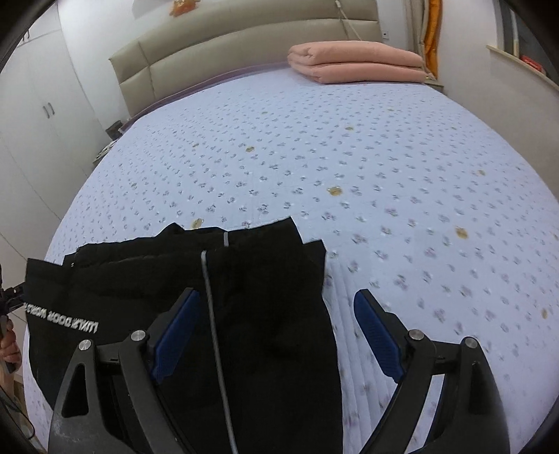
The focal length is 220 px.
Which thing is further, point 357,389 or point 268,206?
point 268,206

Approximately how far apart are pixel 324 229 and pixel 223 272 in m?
0.122

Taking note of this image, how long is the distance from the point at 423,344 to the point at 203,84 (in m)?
1.443

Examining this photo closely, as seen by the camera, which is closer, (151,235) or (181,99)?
(151,235)

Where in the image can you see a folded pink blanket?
(356, 67)

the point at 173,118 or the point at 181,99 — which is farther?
the point at 181,99

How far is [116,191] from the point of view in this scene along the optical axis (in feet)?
1.462

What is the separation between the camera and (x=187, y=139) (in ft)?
1.713

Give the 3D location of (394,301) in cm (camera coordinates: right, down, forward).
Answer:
(11.1, 6.6, 17.1)

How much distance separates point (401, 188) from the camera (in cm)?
25.6

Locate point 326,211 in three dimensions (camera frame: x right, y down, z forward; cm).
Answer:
(6.1, -2.6, 25.7)

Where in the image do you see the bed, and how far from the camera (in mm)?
(349,157), 318 mm

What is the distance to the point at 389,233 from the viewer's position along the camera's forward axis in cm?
21.8

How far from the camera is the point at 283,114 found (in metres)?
0.486

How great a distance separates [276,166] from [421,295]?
0.921ft

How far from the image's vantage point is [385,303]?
0.567ft

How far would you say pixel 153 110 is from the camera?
1046 mm

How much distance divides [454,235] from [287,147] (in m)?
0.308

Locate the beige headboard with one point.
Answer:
(245, 45)

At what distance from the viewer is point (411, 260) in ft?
0.628
